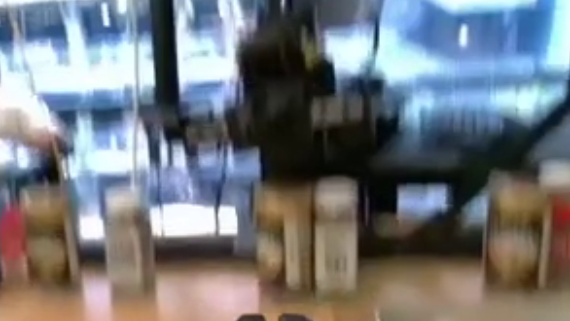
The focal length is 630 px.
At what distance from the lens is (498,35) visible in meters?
3.458

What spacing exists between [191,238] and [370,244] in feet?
0.732

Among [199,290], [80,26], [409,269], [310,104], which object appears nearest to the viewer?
[310,104]

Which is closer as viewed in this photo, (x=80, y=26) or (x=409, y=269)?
(x=409, y=269)

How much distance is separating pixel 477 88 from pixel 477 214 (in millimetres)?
2847

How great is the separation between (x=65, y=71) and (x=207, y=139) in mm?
2981

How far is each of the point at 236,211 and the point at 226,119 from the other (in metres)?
0.300

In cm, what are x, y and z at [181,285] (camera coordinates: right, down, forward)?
(-11.5, 13.7, 68.0)

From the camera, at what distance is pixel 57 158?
7.939 ft

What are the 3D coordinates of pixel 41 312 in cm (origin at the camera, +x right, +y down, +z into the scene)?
(-24.9, 15.4, 60.7)

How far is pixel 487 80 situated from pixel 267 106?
10.195 feet

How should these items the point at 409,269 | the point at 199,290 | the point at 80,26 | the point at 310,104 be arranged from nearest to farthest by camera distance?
1. the point at 310,104
2. the point at 199,290
3. the point at 409,269
4. the point at 80,26

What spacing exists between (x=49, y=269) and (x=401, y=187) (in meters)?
0.602

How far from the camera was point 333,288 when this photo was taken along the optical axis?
2.133 feet

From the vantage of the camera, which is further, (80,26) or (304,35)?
(80,26)

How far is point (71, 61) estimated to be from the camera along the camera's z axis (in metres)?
3.343

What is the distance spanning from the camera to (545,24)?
3454 mm

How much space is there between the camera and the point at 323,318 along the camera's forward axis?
591mm

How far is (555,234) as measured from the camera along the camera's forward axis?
2.124 ft

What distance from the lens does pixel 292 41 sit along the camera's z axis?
1.993 ft

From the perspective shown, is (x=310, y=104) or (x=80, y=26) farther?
(x=80, y=26)

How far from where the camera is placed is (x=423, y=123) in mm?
1262

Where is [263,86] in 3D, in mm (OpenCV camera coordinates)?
(-22, -68, 607)
